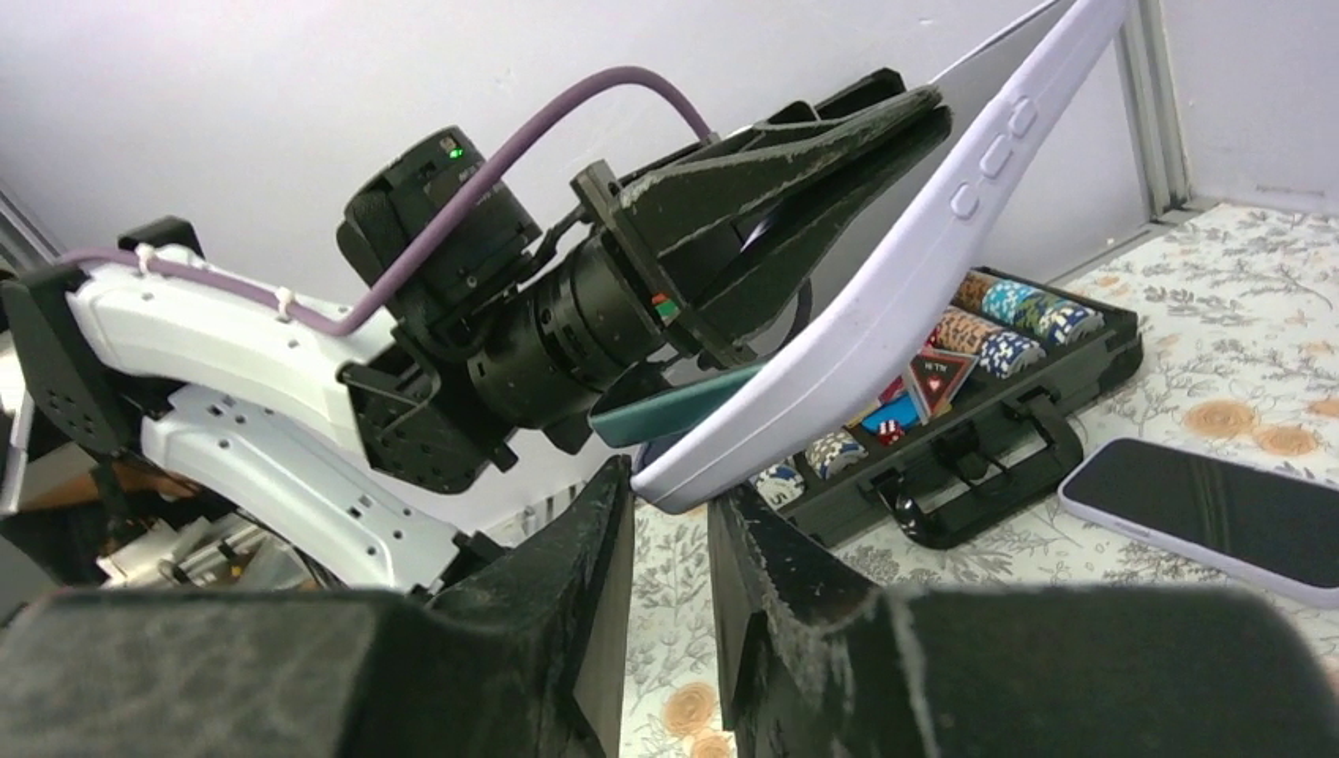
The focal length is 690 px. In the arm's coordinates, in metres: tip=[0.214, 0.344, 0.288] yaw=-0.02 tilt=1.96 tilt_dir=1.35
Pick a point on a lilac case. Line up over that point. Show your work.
Lilac case: pixel (1303, 596)
Spot straight below the gripper: below the image
Gap right in the image ≈ 0.206 m
Gap up in the image ≈ 0.132 m
Image right, in the arm's axes = (cos(yaw), sin(yaw)) = (cos(-0.02), sin(-0.02)) = (1.000, -0.020)
Image up, in the arm's axes = (-sin(yaw), cos(yaw)) = (0.020, 1.000)
Move = gap right × image right + gap up × image up = 0.206 × (1.000, -0.020) + 0.132 × (0.020, 1.000) = (0.209, 0.128) m
Target = tip + move = (0.214, 0.344) + (0.209, 0.128) = (0.423, 0.472) m
Distance to move = √(0.209² + 0.128²) = 0.245 m
Lined up before moving (within 0.02 m)? 0.245 ≥ 0.02, so no
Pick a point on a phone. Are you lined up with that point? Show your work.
Phone: pixel (1238, 517)
Spot straight below the gripper: below the image
Gap right in the image ≈ 0.214 m
Gap up in the image ≈ 0.184 m
Image right, in the arm's axes = (cos(yaw), sin(yaw)) = (cos(-0.02), sin(-0.02)) = (1.000, -0.020)
Image up, in the arm's axes = (-sin(yaw), cos(yaw)) = (0.020, 1.000)
Move = gap right × image right + gap up × image up = 0.214 × (1.000, -0.020) + 0.184 × (0.020, 1.000) = (0.218, 0.180) m
Target = tip + move = (0.214, 0.344) + (0.218, 0.180) = (0.432, 0.524) m
Distance to move = √(0.218² + 0.180²) = 0.283 m
Lined up (within 0.02 m)? 0.283 ≥ 0.02, so no
